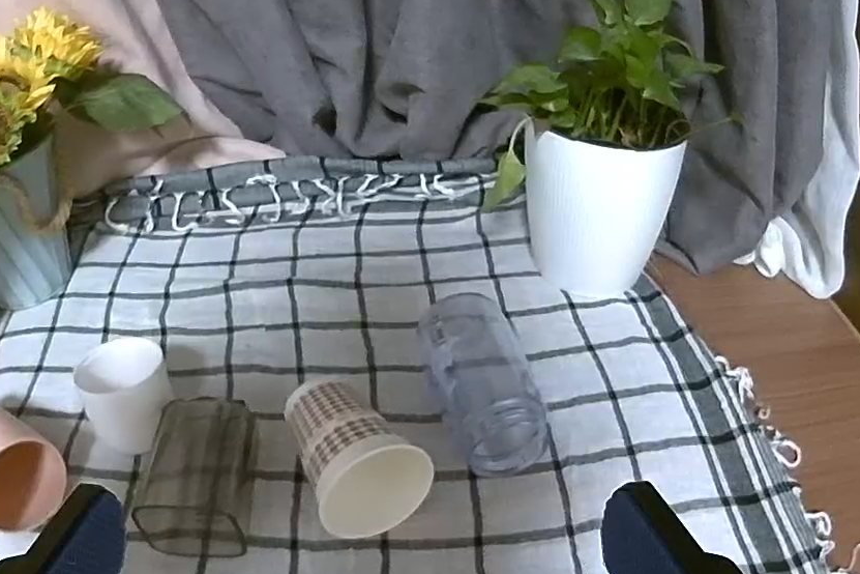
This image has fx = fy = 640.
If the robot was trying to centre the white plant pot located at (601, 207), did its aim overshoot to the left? Yes.
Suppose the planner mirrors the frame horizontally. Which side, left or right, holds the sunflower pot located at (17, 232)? Right.
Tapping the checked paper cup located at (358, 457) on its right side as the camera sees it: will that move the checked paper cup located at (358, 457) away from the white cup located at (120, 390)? No.
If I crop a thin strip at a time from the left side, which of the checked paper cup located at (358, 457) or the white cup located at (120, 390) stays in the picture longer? The checked paper cup.
